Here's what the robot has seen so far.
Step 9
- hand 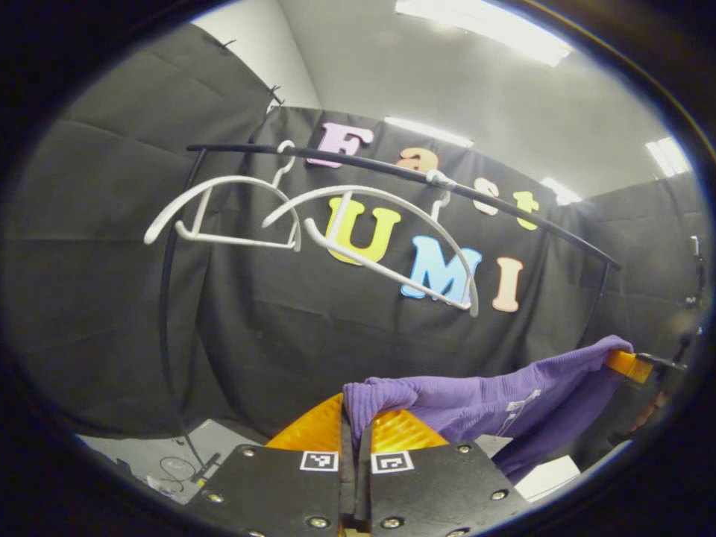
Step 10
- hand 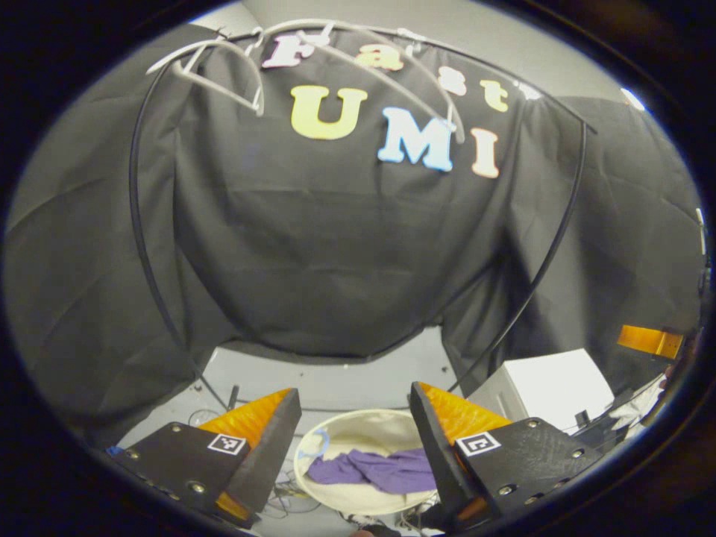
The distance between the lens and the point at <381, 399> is 0.98 m.
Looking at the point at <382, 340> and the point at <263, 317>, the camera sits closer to the point at <263, 317>.
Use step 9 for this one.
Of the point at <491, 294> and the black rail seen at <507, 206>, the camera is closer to the black rail seen at <507, 206>.
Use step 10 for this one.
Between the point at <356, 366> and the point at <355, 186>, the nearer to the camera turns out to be the point at <355, 186>.
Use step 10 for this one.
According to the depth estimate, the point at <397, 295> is 1.21 m from the camera.
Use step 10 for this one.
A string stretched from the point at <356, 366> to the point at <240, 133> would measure 1.39 m.
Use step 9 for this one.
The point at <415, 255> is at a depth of 1.09 m.
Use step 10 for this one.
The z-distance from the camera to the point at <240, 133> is 0.75 m.
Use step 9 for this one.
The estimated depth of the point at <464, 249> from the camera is 1.10 m.
